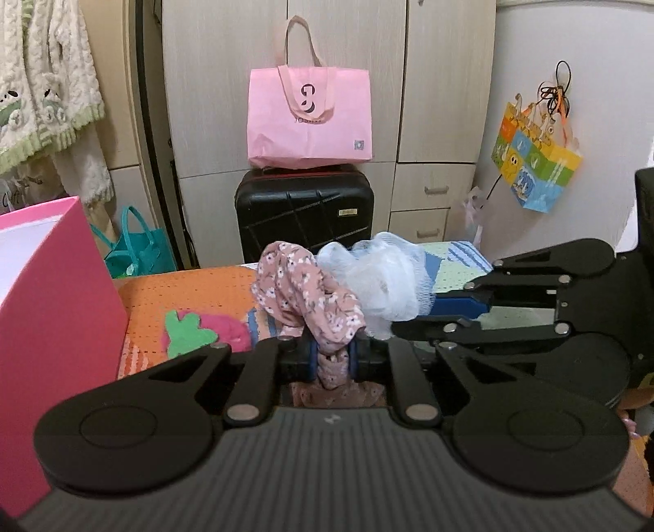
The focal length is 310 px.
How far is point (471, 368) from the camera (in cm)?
8.0
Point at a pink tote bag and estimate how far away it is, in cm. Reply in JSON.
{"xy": [310, 117], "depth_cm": 71.2}
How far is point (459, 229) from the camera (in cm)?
109.3
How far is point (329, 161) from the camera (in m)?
0.760
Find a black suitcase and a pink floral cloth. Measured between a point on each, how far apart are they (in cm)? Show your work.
Black suitcase: at (316, 207), depth ≈ 74.1 cm
Pink floral cloth: at (291, 289), depth ≈ 13.3 cm
Gap across the image ≈ 12.7 cm
Depth gap = 74.1 − 13.3 = 60.8 cm
Distance = √(gap across the image² + depth gap²) = √(12.7² + 60.8²) = 62.1 cm
